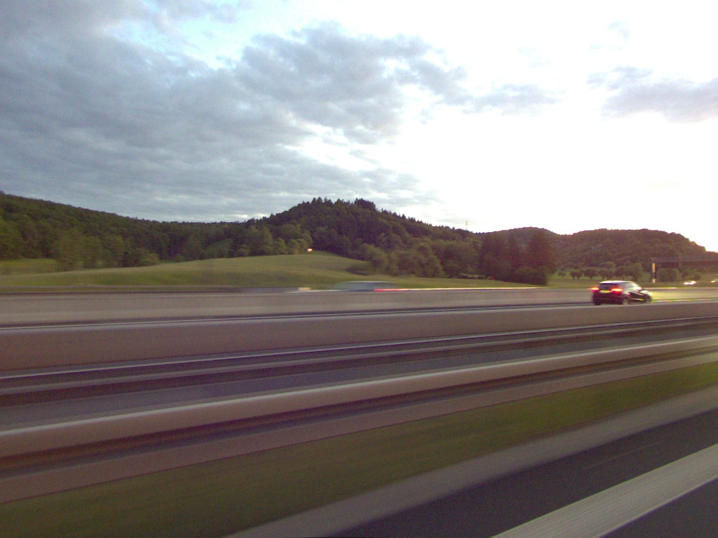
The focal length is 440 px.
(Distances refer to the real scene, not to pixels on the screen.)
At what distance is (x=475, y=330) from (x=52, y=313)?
16.0 metres

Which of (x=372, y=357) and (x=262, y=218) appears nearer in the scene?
(x=262, y=218)

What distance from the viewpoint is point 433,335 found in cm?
359

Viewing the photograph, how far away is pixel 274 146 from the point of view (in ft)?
16.7

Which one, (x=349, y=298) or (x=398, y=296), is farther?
(x=398, y=296)

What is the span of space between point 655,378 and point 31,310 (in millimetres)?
17260

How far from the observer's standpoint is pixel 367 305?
21944 millimetres

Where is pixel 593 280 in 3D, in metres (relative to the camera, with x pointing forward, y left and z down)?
(26.56, -13.71, 0.67)

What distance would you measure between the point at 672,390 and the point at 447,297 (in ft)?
62.2

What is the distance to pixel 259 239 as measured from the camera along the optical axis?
5.12 meters

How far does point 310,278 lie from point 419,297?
46280 millimetres

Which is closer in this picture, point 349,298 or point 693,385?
point 693,385

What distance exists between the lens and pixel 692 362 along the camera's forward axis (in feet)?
18.1

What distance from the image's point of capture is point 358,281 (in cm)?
7395

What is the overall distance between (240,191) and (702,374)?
22.7ft

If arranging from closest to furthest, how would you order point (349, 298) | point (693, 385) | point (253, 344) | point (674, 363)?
1. point (253, 344)
2. point (674, 363)
3. point (693, 385)
4. point (349, 298)

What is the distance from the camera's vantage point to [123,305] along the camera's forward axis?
16.1 metres

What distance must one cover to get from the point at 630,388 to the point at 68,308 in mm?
16549

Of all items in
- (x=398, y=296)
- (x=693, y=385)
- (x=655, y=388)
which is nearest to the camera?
(x=655, y=388)

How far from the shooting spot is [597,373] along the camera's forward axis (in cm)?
445

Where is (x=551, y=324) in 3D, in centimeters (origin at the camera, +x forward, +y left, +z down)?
(441, -187, 53)

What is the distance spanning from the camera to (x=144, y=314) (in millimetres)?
16317

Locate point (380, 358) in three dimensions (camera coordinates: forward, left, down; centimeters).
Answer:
(672, -31, 131)
